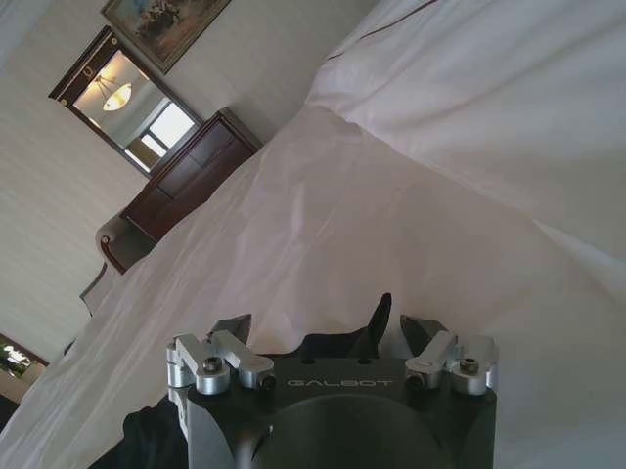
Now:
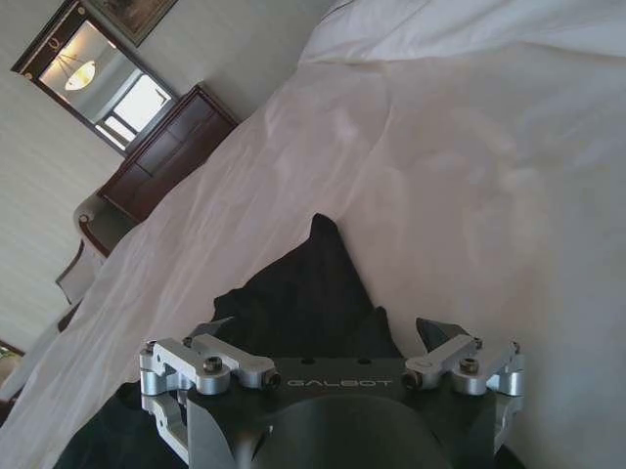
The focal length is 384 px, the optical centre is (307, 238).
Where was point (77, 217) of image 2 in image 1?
[99, 238]
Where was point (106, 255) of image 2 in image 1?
[122, 275]
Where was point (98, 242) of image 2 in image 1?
[117, 262]
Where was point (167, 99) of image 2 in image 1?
[192, 124]
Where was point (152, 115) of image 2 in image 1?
[176, 139]
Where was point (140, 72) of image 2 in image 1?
[168, 97]
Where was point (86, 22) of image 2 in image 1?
[118, 52]
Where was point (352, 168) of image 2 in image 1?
[281, 279]
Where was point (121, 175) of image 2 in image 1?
[144, 197]
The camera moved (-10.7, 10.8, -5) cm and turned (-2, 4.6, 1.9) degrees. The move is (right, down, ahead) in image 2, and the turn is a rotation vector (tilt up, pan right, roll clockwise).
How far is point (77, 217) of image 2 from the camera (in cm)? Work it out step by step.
Match in image 1: (99, 238)
Lens distortion: small
Without the rotation = (99, 238) rotated by (2, -4.6, -1.9) degrees = (57, 232)
Disparity in x = 57 - 77 = -20 px
Pixels from centre = 57 - 307 = -250 px
Depth = (focal length * move right - pixels from centre * move ahead) / disparity = (384 * (-10.7) - (-250) * (-5)) / (-20) = (-4108.8 - 1250) / (-20) = -5358.8 / (-20) = 267.9 cm
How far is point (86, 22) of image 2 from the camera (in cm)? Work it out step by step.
Match in image 1: (118, 52)
Lens distortion: small
Without the rotation = (118, 52) rotated by (2, -4.6, -1.9) degrees = (67, 33)
Disparity in x = 67 - 86 = -19 px
Pixels from centre = 67 - 307 = -240 px
Depth = (focal length * move right - pixels from centre * move ahead) / disparity = (384 * (-10.7) - (-240) * (-5)) / (-19) = (-4108.8 - 1200) / (-19) = -5308.8 / (-19) = 279.4 cm
